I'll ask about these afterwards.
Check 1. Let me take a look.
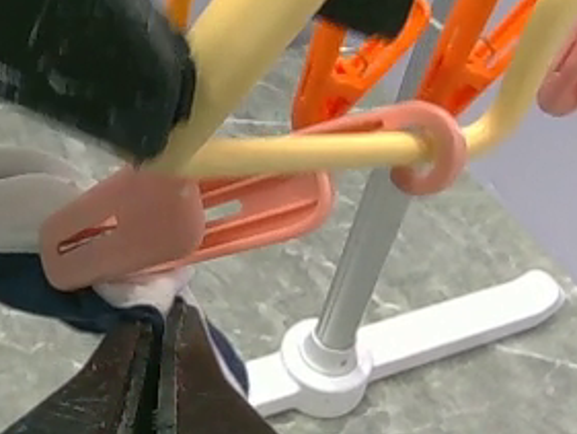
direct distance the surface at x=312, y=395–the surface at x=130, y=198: 37.7 centimeters.
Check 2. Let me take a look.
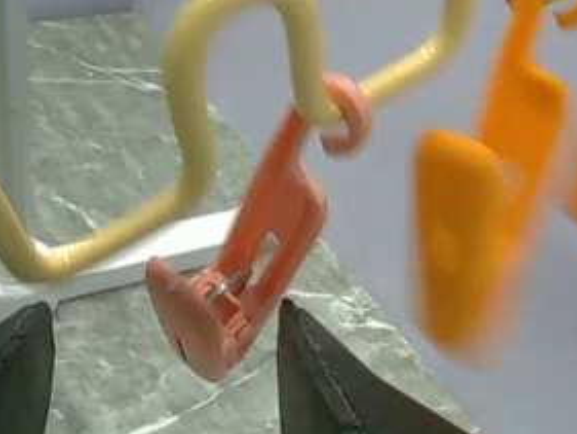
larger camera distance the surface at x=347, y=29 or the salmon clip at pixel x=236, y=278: The surface at x=347, y=29.
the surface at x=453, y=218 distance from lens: 15.1 centimeters.
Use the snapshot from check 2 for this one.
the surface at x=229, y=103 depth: 70.2 centimeters.
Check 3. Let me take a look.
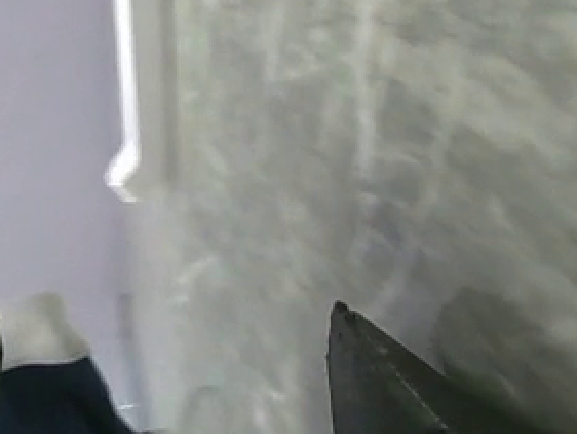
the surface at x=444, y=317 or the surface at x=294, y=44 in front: The surface at x=444, y=317.
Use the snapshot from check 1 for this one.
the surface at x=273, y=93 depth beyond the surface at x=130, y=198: 60.6 centimeters.
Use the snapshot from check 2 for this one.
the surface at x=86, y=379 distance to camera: 46.5 centimeters.
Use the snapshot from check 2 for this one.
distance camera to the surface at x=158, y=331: 50.4 centimeters.
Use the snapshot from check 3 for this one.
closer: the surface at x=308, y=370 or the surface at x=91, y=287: The surface at x=308, y=370.
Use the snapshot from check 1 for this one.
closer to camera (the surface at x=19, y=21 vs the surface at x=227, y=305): The surface at x=19, y=21.
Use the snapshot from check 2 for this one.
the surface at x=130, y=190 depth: 60.1 centimeters.
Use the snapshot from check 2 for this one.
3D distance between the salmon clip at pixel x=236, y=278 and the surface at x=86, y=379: 34.0 centimeters.
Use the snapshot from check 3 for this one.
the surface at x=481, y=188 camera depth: 11.9 centimeters.
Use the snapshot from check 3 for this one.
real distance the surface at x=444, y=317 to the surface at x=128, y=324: 73.6 centimeters.
